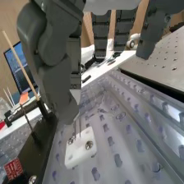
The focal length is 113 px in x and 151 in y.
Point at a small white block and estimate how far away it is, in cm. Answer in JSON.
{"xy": [80, 147], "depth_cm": 13.7}
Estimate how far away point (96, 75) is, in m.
0.683
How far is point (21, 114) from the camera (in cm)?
81.8
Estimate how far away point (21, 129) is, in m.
0.343
